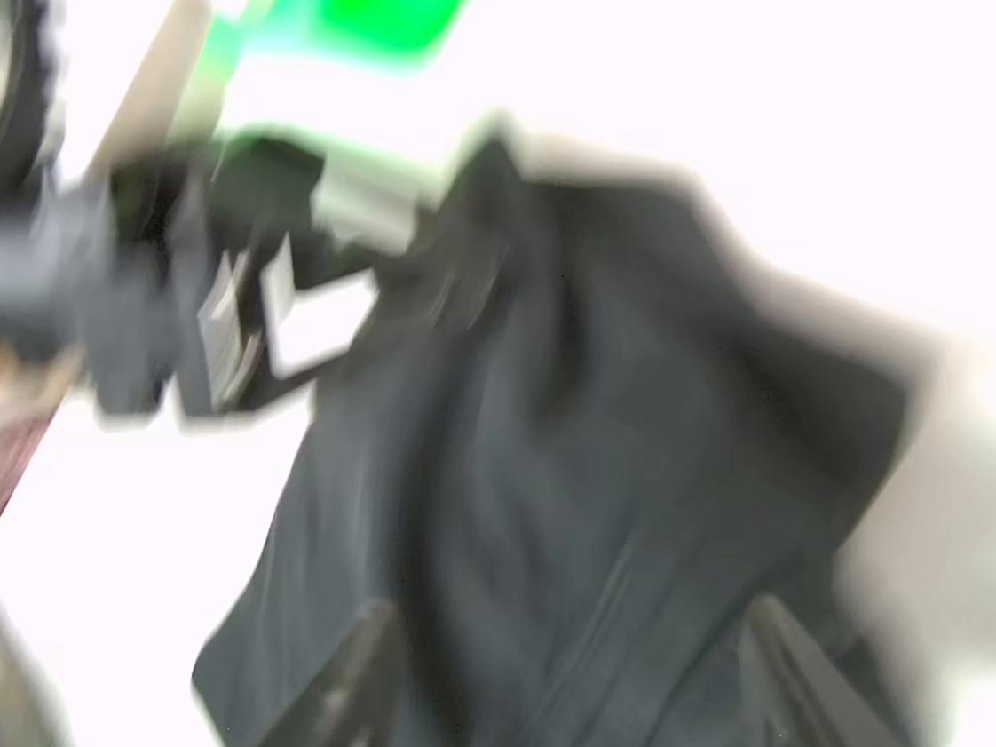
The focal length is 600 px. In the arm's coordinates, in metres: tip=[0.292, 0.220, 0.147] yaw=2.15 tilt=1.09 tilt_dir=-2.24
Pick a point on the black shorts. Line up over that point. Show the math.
Black shorts: pixel (600, 409)
Where the gripper would land: (782, 645)
Error right in the picture ≈ -0.034 m
Error up in the picture ≈ 0.064 m
Picture right, in the arm's axes = (cos(yaw), sin(yaw)) = (cos(2.15), sin(2.15)) = (-0.547, 0.837)
Picture up, in the arm's axes = (-sin(yaw), cos(yaw)) = (-0.837, -0.547)
Move = error right * picture right + error up * picture up = -0.034 * (-0.547, 0.837) + 0.064 * (-0.837, -0.547) = (-0.035, -0.063) m
Target = tip + move = (0.292, 0.220) + (-0.035, -0.063) = (0.257, 0.157) m
Length of the move = sqrt((-0.035)^2 + (-0.063)^2) = 0.072 m
Already lined up (within 0.02 m)? 0.072 >= 0.02, so no
